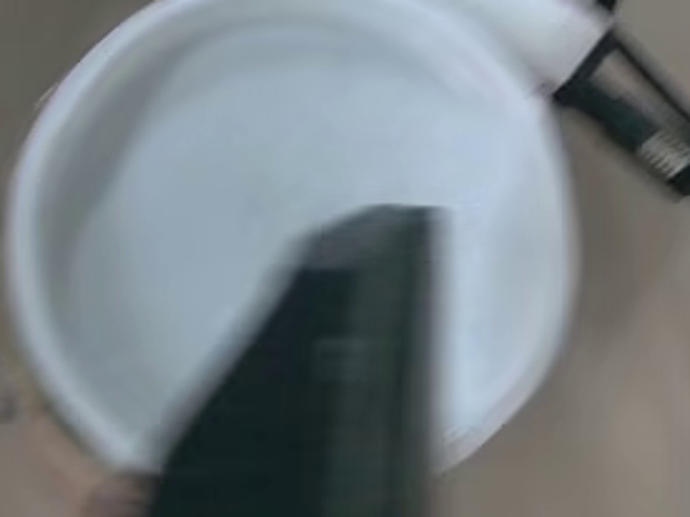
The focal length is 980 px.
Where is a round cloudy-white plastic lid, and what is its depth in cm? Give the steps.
Pixel: (267, 104)
Opposite edges: (7, 221), (569, 212)
Apparent size = √((569 − 7)² + (221 − 212)²) = 562 px
Physical size ≈ 6.7 cm
Depth = focal length × physical size ÷ apparent size = 980 × 6.7 ÷ 562 = 11.7 cm
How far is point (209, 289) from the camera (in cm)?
11.6
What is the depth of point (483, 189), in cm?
12.4
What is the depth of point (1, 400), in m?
0.22
